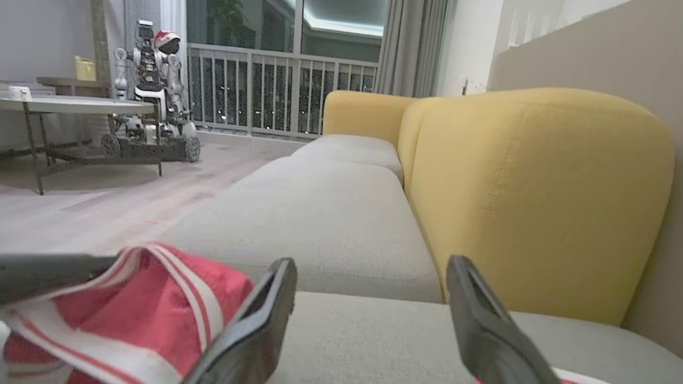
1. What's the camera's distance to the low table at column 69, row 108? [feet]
6.8
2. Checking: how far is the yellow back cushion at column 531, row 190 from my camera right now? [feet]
1.9
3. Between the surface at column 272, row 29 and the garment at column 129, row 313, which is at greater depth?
surface at column 272, row 29
